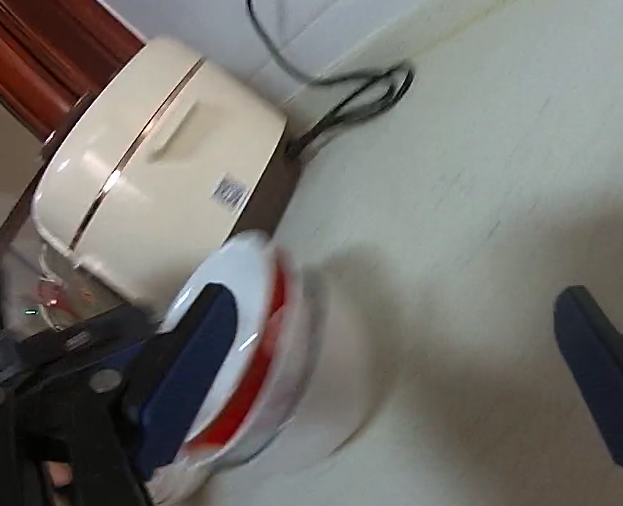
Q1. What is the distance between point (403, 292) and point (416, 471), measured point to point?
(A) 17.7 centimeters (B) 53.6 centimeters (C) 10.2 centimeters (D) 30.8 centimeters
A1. (C) 10.2 centimeters

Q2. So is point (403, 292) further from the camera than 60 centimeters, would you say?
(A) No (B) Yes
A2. (A) No

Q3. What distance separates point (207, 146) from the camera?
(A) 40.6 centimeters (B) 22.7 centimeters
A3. (A) 40.6 centimeters

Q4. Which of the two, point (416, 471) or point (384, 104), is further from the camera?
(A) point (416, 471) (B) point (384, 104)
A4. (B) point (384, 104)

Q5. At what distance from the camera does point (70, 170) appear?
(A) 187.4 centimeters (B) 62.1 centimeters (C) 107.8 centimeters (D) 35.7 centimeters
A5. (D) 35.7 centimeters

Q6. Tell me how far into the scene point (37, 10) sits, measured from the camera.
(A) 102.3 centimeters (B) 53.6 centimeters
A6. (B) 53.6 centimeters

